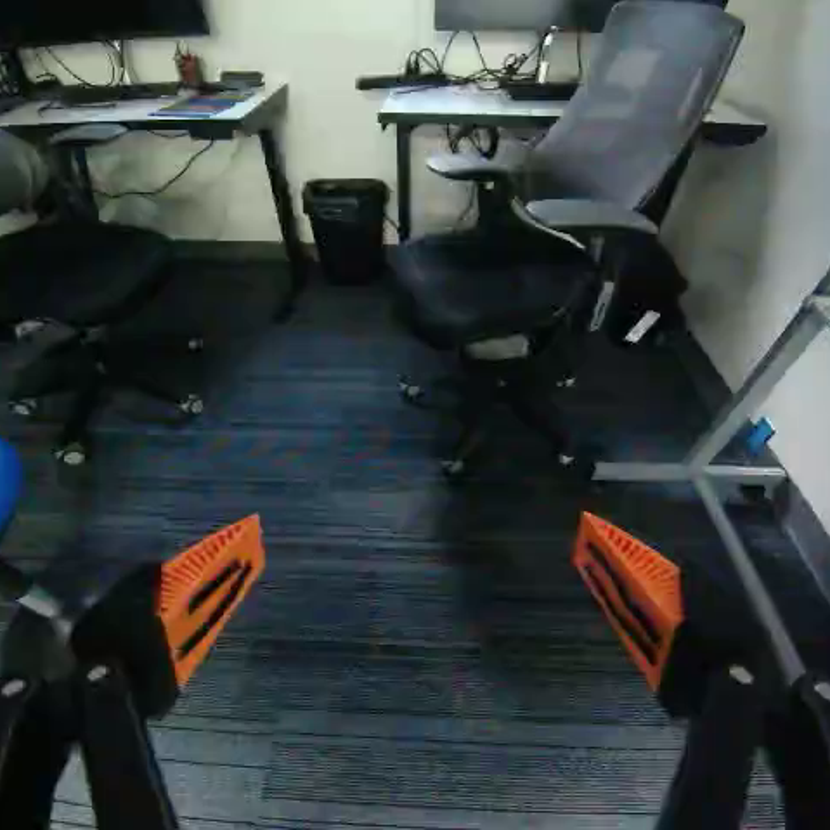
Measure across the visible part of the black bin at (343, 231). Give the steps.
Actual size ≈ 31.5 cm
Endpoints: (314, 231), (383, 231)
Size in the image = 383 − 314 = 69 px
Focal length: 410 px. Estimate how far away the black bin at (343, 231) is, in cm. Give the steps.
Distance from the camera = focal length × actual size ÷ size in the image = 410 × 31.5 ÷ 69 = 187.2 cm
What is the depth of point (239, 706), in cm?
87.7
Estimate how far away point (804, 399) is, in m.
1.121
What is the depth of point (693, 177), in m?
1.625
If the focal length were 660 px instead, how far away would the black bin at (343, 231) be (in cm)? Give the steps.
Distance from the camera = focal length × actual size ÷ size in the image = 660 × 31.5 ÷ 69 = 301.3 cm
